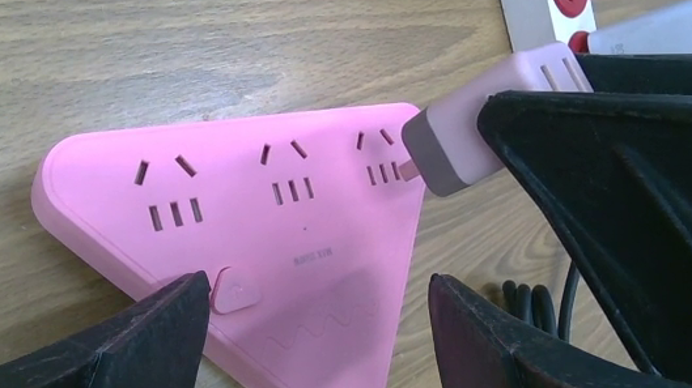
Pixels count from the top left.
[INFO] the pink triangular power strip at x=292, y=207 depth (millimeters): 175
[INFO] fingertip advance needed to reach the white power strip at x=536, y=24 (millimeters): 186
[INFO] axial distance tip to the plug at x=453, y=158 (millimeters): 24
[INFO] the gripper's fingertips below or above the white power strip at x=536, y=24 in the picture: below
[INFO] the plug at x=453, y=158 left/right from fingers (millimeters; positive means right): +38
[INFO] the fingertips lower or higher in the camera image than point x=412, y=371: higher
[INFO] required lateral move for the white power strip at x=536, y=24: right
